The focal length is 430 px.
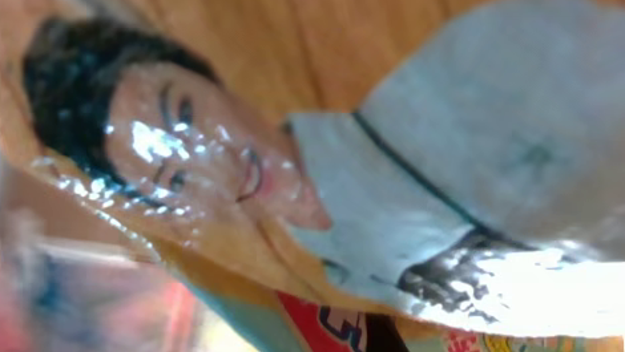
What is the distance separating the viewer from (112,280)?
1.022 m

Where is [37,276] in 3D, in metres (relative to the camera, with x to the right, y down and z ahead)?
(-0.612, 0.227, 0.993)

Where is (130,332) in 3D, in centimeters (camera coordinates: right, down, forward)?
(-42.6, 37.1, 103.5)

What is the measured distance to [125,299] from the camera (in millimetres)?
1030

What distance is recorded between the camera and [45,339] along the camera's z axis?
1001mm

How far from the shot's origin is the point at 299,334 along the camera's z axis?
7.1 centimetres

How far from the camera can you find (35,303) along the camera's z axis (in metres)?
0.994

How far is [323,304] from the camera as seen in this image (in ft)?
0.248

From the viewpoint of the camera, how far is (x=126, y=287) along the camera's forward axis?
103.1 cm

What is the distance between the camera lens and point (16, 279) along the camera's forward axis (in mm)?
986

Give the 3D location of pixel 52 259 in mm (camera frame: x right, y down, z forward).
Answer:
(-582, 189, 997)

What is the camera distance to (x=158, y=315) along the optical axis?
1.049 meters
